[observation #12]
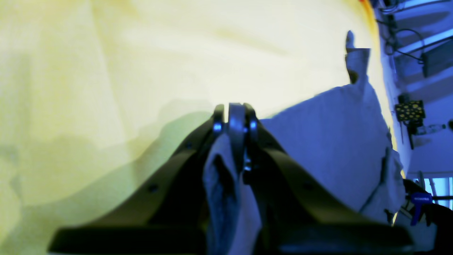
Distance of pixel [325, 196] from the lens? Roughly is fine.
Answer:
63 millimetres
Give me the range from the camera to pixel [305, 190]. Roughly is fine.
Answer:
65 millimetres
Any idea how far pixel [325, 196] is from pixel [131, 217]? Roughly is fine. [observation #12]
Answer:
60 millimetres
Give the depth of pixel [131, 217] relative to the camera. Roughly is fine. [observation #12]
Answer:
54 millimetres
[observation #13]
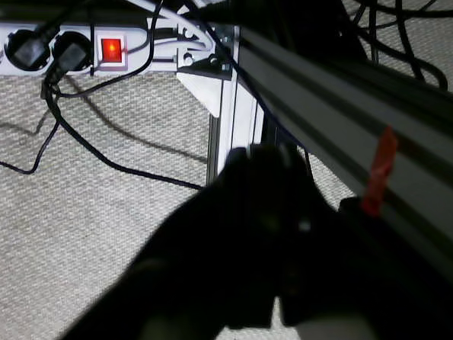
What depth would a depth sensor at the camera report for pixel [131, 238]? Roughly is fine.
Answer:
609 millimetres
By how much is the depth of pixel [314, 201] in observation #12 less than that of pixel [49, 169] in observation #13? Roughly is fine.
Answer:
483 millimetres
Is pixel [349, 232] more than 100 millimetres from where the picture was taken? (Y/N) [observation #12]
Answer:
N
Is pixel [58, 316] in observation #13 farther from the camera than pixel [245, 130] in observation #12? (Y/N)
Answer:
Y
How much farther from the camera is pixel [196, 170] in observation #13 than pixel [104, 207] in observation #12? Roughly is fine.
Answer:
464 millimetres
